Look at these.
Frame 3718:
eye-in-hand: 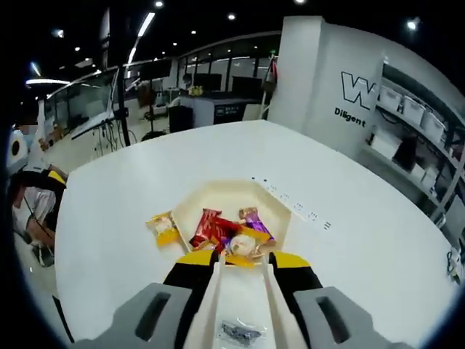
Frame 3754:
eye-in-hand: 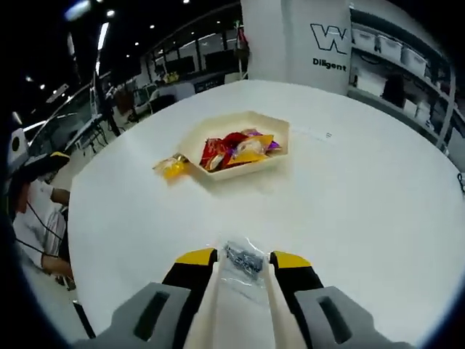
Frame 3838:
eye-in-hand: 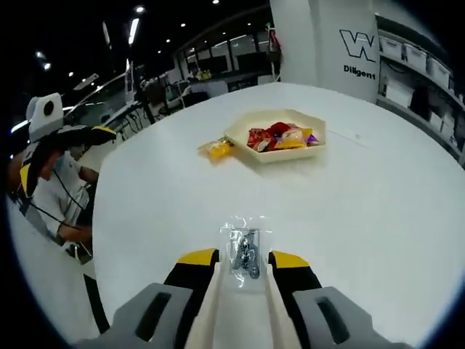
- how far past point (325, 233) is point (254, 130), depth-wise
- 0.16 m
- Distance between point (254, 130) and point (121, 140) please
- 3.76 m
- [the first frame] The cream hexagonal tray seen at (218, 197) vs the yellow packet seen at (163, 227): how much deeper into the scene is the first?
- 0.10 m
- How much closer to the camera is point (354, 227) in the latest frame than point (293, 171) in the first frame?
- 0.34 m
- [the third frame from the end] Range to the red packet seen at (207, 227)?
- 0.25 m
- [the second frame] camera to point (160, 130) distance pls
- 0.43 m
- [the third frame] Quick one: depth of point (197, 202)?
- 0.22 m
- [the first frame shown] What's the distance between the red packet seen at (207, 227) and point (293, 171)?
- 0.34 m
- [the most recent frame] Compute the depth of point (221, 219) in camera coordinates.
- 0.19 m
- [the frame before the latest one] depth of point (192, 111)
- 0.51 m
